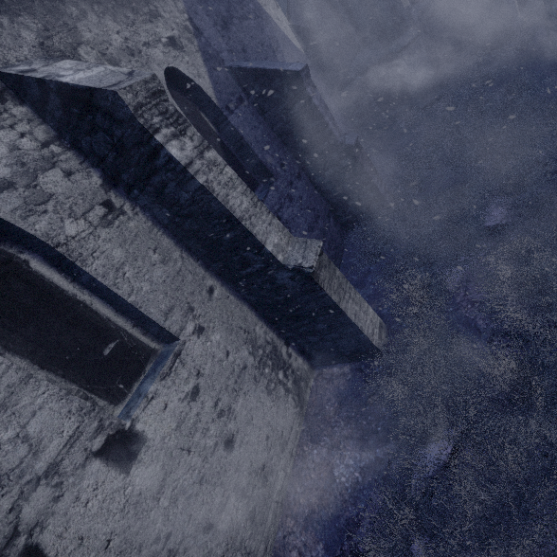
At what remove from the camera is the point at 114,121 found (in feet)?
10.6

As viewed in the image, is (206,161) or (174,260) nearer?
(206,161)

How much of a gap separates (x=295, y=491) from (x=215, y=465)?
141 cm

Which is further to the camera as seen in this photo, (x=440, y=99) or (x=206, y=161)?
(x=440, y=99)

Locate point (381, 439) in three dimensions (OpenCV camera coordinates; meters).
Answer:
(1.40, 2.19, 4.10)

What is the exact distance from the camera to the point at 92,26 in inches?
172

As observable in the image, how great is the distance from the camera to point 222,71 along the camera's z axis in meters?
6.39

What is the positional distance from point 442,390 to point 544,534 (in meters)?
1.45

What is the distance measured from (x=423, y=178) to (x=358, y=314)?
4.90 meters

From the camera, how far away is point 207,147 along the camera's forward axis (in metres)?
3.81

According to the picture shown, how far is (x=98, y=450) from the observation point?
9.78 ft

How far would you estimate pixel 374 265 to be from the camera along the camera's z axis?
6620 millimetres

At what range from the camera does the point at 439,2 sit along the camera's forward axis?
10560mm

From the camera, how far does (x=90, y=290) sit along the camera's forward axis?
3.67 metres

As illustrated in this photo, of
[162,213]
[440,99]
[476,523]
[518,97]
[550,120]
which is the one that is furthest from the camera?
[440,99]

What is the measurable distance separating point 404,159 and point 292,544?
9391 millimetres

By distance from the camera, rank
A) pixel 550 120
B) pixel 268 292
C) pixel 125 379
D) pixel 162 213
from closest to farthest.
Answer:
pixel 125 379
pixel 162 213
pixel 268 292
pixel 550 120

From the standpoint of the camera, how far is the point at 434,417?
3530 millimetres

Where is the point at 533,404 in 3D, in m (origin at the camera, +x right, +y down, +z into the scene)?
(2.55, 1.27, 2.99)

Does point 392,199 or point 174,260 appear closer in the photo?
point 174,260

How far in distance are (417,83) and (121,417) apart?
12784 millimetres

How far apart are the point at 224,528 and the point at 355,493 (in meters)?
1.68

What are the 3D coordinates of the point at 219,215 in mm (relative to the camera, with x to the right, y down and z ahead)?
(-741, -786, 3814)
